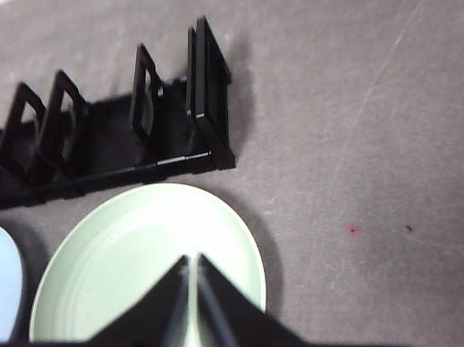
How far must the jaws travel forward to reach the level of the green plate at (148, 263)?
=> I'd say 19.4 centimeters.
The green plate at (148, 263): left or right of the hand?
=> It's left for the green plate at (148, 263).
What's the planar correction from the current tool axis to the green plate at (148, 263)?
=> Move 4.0 centimeters to the left and 12.1 centimeters down.
